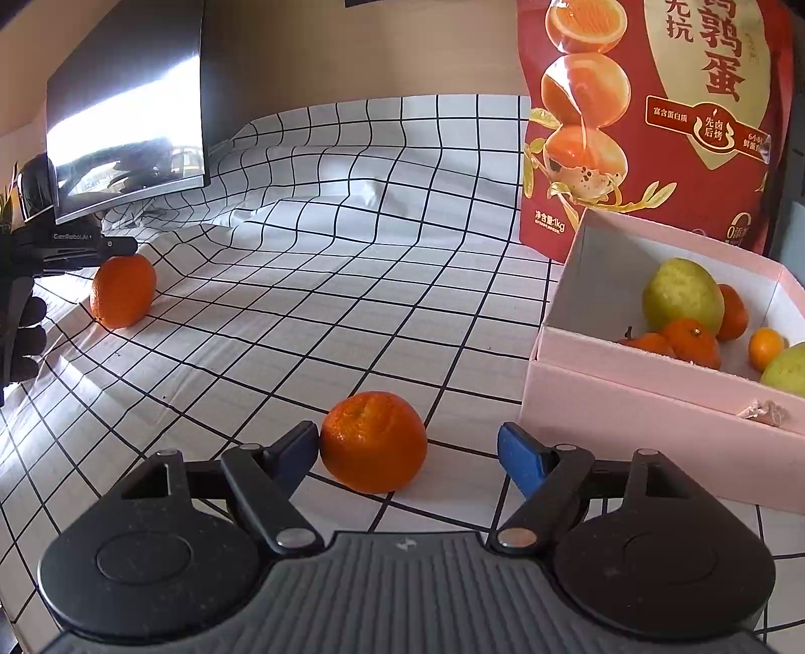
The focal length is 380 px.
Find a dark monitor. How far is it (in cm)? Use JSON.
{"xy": [126, 126], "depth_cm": 39.9}
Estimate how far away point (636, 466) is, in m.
0.075
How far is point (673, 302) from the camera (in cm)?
19.3
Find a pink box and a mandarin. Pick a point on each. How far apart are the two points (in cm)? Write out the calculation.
Pink box: pixel (629, 418), depth ≈ 13.3 cm
Mandarin: pixel (375, 440), depth ≈ 12.1 cm
Difference across the image ≈ 10.3 cm
Depth difference = 13.3 − 12.1 = 1.2 cm
Distance = √(difference across the image² + depth difference²) = √(10.3² + 1.2²) = 10.4 cm
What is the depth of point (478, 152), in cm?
38.9
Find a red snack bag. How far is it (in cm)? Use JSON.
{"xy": [654, 126], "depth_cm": 21.1}
